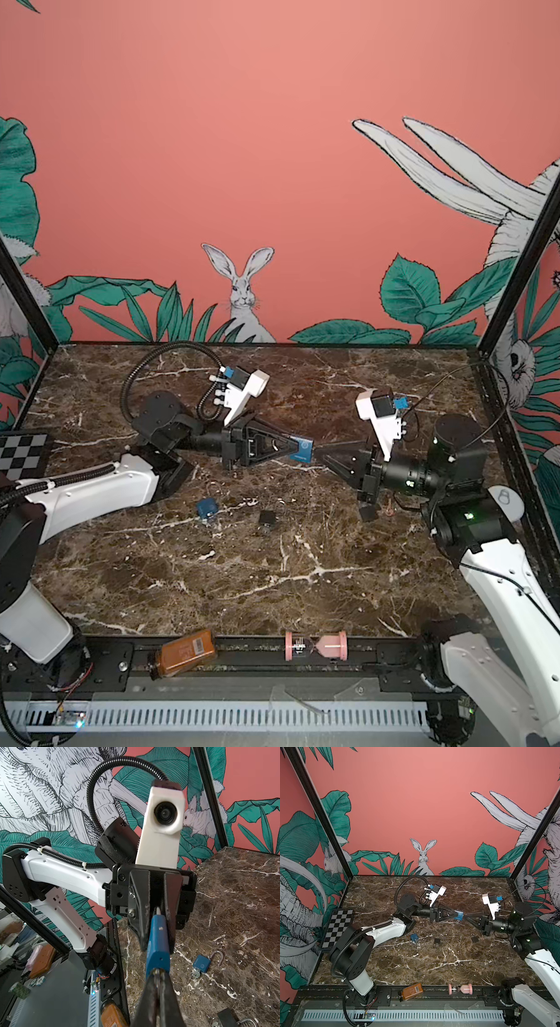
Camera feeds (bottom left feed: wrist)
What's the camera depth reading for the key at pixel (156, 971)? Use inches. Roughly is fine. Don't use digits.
Three inches
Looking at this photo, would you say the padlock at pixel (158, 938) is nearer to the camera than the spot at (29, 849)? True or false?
True
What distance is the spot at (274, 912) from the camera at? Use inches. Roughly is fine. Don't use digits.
Sixteen inches
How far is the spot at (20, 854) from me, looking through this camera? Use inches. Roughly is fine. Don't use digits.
Fourteen inches
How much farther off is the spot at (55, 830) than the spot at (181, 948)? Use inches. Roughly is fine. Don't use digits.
Eight inches
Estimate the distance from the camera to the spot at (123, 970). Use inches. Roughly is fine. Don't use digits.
Twenty-one inches
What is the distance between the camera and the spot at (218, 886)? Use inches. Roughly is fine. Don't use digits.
Twenty-four inches
